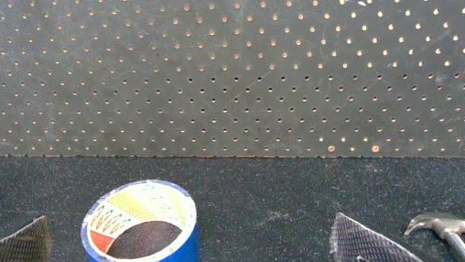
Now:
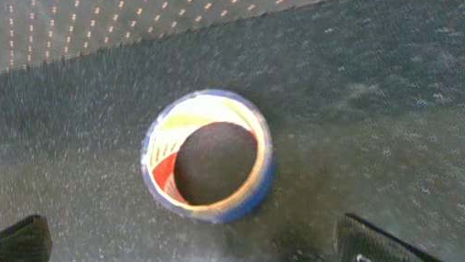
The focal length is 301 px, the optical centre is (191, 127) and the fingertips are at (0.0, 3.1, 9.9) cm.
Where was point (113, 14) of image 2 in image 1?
[101, 128]
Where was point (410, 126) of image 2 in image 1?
[312, 246]
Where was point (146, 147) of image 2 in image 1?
[93, 210]
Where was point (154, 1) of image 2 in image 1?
[135, 125]
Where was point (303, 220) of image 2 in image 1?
out of view
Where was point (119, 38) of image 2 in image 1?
[99, 148]
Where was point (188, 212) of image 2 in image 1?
out of view
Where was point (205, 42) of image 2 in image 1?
[165, 166]
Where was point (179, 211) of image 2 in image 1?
[104, 261]
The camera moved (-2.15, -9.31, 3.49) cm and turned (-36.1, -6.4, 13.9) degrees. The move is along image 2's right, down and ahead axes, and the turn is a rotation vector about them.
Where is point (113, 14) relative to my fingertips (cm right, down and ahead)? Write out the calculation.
In image 1: (101, 128)
Lens distortion: small
With the camera's turn undone = (101, 128) rotated by (36.1, 6.4, -13.9) degrees = (100, -61)
Disparity in y = -61 - 14 = -75 px
Pixels from centre = -61 - 127 = -188 px
Depth = (focal length · move down - pixels from centre · move ahead) / disparity = (301 · (-9.31) - (-188) · 3.49) / (-75) = (-2802.31 - (-656.12)) / (-75) = -2146.19 / (-75) = 28.6 cm
Right of the camera ≈ -7.5 cm
Down from the camera ≈ -10.8 cm
Offset = (right, down, depth) - fingertips = (-7.5, -10.8, 28.6) - (0.0, 3.1, 9.9) = (-7.5, -13.9, 18.7) cm
Between the fingers? no
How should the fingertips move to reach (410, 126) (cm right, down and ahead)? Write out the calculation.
In image 1: (312, 246)
Lens distortion: small
With the camera's turn undone = (312, 246) rotated by (36.1, 6.4, -13.9) degrees = (355, 13)
Disparity in y = 13 - 126 = -113 px
Pixels from centre = 13 - 127 = -114 px
Depth = (focal length · move down - pixels from centre · move ahead) / disparity = (301 · (-9.31) - (-114) · 3.49) / (-113) = (-2802.31 - (-397.86)) / (-113) = -2404.45 / (-113) = 21.3 cm
Right of the camera ≈ 15.7 cm
Down from the camera ≈ 0.0 cm
Offset = (right, down, depth) - fingertips = (15.7, 0.0, 21.3) - (0.0, 3.1, 9.9) = (15.7, -3.1, 11.4) cm
Between the fingers? no
